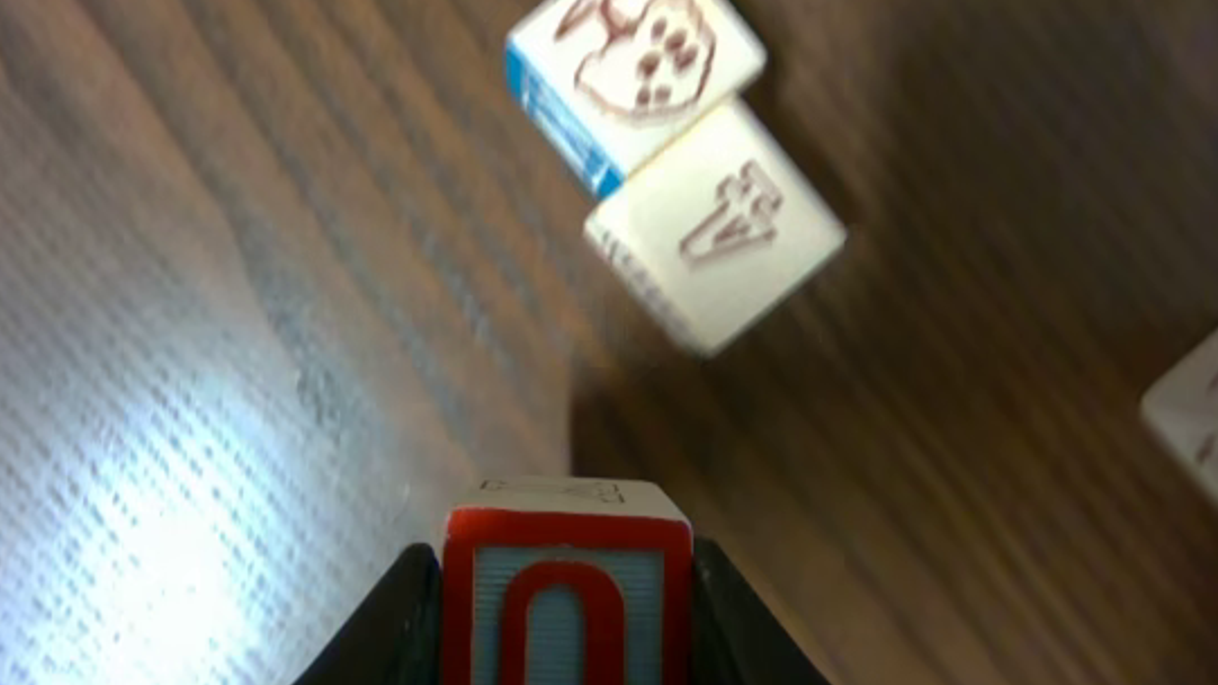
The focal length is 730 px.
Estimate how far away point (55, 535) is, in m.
0.146
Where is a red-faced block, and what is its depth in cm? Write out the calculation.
Location: (568, 546)
Endpoints: (444, 611), (687, 611)
Apparent size = 687 - 444 = 243 px
Actual size ≈ 2.7 cm
Distance from the camera = focal length * actual size / apparent size = 730 * 2.7 / 243 = 8.1 cm
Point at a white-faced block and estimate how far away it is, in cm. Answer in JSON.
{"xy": [633, 50], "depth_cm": 11.5}
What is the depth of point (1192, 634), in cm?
15.4
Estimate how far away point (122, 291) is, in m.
0.144
